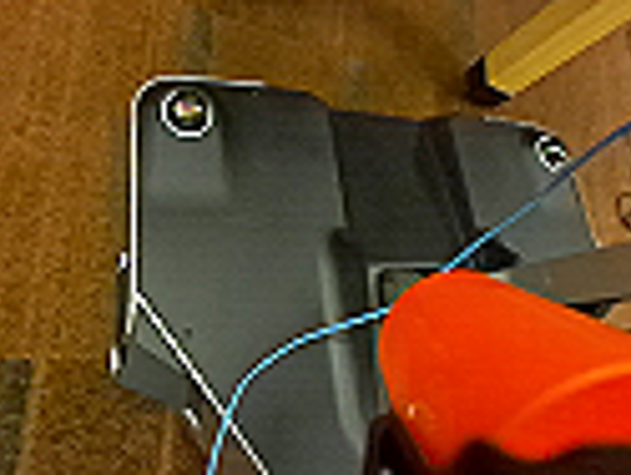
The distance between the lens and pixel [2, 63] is 0.676 metres.
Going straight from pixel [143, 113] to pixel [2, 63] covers 0.357 metres.
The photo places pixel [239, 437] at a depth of 0.407 metres.
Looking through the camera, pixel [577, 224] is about 0.660 metres away.
